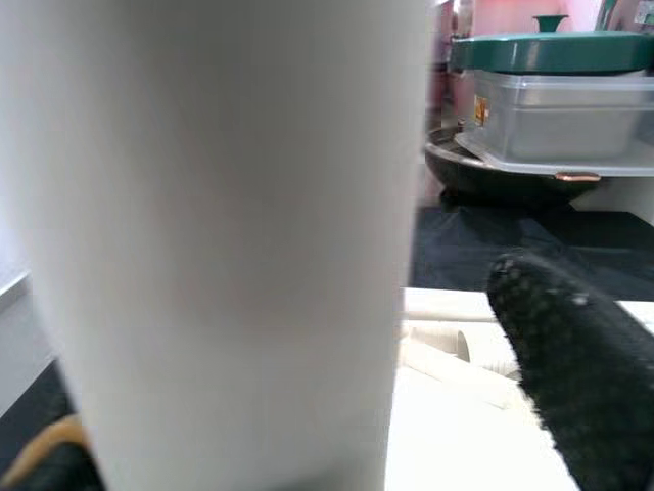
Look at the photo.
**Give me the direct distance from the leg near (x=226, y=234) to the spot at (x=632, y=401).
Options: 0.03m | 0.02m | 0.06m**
0.06m

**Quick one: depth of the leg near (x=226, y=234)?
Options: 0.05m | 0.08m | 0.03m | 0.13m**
0.05m

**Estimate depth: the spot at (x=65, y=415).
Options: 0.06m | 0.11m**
0.06m

